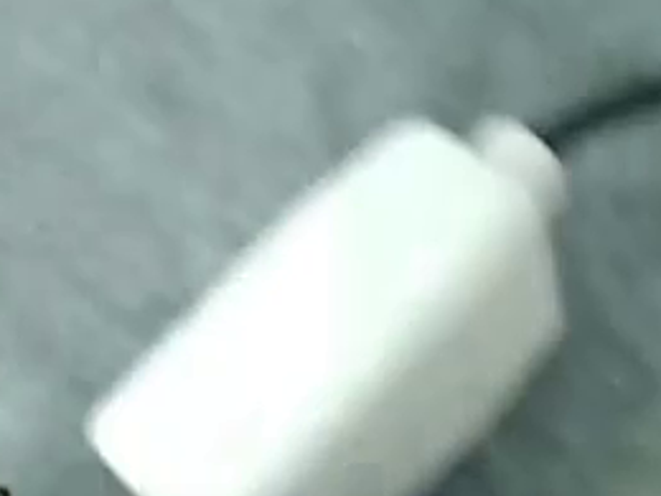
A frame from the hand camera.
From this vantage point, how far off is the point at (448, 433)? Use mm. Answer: 140 millimeters
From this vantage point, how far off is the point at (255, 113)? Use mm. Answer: 174 millimeters
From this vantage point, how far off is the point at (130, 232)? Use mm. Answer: 169 millimeters
